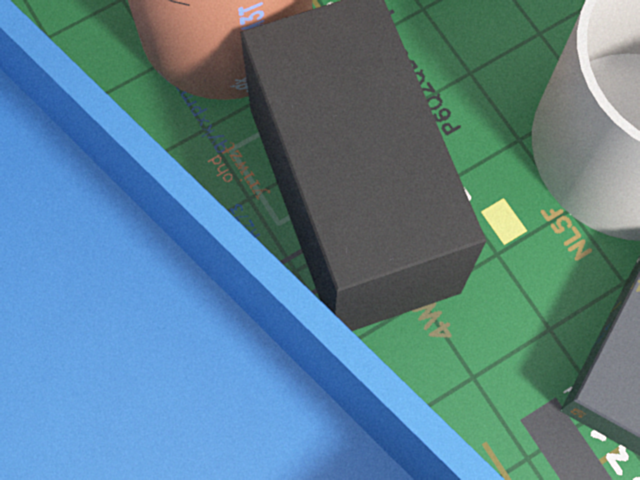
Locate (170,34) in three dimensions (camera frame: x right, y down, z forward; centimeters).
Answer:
(-5.3, -7.3, 38.1)

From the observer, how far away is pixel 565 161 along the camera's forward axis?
39.0 centimetres

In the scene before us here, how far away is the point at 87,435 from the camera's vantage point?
384mm

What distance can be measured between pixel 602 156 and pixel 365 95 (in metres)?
0.084

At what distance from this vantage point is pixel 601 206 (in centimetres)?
39.3

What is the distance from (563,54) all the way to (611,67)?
0.203 feet

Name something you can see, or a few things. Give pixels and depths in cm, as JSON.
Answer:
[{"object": "box", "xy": [360, 162], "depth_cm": 35.2}]

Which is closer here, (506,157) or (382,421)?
(382,421)

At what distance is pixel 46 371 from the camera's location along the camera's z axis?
1.285 ft

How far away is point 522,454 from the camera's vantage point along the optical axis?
386 millimetres

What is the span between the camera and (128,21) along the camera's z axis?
44.1 centimetres

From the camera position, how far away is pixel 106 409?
1.271 ft

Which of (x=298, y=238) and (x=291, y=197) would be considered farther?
(x=298, y=238)

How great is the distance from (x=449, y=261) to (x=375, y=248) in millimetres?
27

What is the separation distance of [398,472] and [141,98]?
0.587 feet

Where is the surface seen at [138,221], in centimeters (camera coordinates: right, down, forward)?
(-7.0, -0.7, 41.0)

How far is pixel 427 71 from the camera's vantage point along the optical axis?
43.5 cm

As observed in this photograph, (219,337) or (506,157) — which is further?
(506,157)
